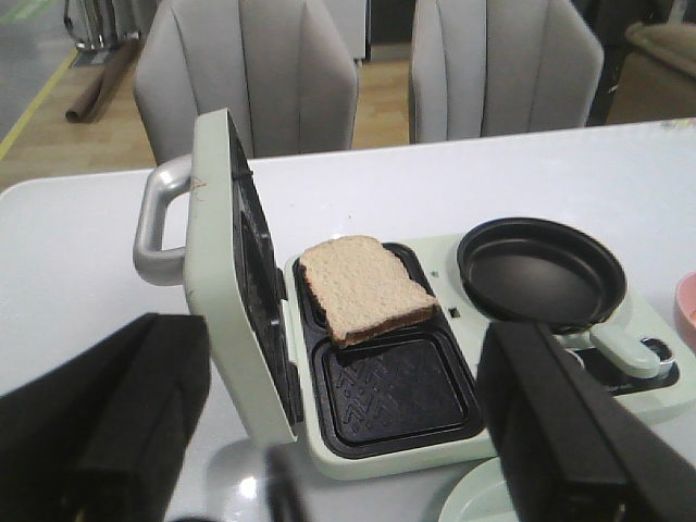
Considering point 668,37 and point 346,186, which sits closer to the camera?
point 346,186

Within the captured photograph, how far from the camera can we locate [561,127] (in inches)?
52.49

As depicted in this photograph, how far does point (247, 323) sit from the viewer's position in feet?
0.967

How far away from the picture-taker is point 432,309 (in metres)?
0.508

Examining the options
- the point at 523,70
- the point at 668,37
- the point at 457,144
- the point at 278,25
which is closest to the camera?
the point at 457,144

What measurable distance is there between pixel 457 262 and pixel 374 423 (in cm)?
19.7

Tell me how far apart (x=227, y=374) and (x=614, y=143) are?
2.765 ft

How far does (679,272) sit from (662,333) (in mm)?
200

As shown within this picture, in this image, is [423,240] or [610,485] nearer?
[610,485]

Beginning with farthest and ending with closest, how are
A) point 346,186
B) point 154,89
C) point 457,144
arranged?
point 154,89 > point 457,144 > point 346,186

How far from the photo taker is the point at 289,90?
4.080ft

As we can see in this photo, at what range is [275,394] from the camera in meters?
0.332

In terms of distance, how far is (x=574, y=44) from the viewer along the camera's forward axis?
1251mm

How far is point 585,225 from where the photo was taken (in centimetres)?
73.8

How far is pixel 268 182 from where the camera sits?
82.4 cm

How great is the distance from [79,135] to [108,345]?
2.973 m

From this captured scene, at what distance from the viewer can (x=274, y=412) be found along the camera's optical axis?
0.341 metres

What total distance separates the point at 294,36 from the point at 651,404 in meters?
1.027

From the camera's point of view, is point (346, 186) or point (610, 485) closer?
point (610, 485)

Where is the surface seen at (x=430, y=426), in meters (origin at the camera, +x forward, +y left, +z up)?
(0.421, -0.064, -0.149)

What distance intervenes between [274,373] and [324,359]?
14.0 cm

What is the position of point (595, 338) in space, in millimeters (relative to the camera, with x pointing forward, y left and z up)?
(451, -206, -85)

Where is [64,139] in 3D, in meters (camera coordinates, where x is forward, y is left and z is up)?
(2.673, 1.413, 0.483)
